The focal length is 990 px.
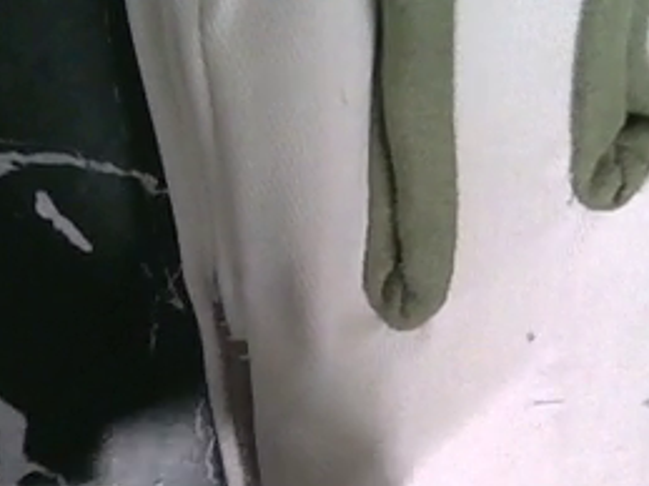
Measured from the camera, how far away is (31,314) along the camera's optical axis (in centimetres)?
14.1

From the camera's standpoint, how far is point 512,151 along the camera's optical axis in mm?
147

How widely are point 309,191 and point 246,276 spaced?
0.01 meters

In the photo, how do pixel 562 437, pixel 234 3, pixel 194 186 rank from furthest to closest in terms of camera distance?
1. pixel 562 437
2. pixel 194 186
3. pixel 234 3

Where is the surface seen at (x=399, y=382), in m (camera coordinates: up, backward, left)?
(-0.021, -0.150, -0.011)

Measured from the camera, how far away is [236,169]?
0.425ft

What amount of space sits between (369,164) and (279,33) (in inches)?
0.85

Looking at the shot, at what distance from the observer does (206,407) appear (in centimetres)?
15.7

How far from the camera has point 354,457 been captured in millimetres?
151

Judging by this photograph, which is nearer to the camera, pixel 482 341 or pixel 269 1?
pixel 269 1

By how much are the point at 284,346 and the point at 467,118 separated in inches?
1.61

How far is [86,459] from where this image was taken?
0.494 feet

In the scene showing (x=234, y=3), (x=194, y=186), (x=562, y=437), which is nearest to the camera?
(x=234, y=3)

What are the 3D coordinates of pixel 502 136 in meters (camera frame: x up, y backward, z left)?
(0.015, -0.145, -0.025)

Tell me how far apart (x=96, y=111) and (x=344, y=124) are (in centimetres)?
3.4

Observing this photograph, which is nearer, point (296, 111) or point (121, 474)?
point (296, 111)

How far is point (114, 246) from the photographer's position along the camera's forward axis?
0.14 m

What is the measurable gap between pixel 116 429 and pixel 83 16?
0.202 feet

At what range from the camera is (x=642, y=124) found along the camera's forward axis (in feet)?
0.51

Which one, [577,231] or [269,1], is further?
[577,231]

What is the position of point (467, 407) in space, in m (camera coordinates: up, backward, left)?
(-0.026, -0.156, -0.023)

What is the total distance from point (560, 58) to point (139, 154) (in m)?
0.06

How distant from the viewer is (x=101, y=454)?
0.496ft
